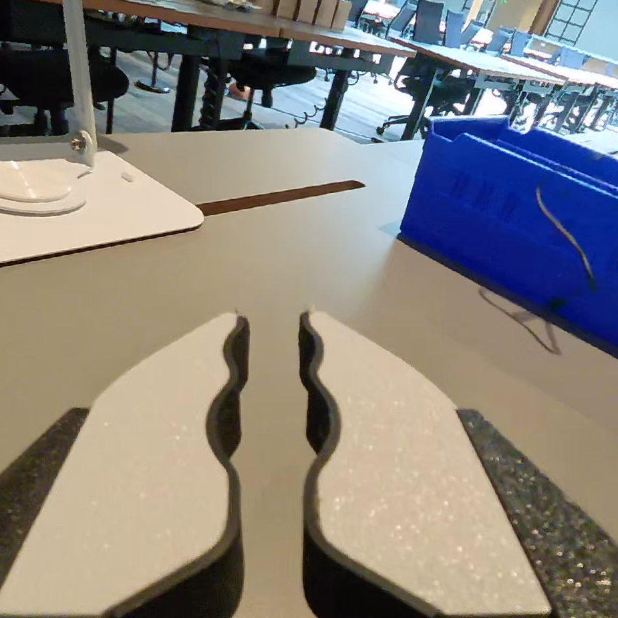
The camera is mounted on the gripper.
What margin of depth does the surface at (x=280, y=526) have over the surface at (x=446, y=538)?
135 millimetres.
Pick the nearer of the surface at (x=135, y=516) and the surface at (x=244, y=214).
The surface at (x=135, y=516).
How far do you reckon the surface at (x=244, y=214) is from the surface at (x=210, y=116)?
2333 millimetres.
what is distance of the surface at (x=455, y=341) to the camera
386 millimetres.
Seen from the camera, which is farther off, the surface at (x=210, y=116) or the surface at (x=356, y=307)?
The surface at (x=210, y=116).
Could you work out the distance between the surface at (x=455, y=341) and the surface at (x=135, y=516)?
339 millimetres.
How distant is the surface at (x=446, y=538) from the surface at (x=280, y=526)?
150 millimetres.
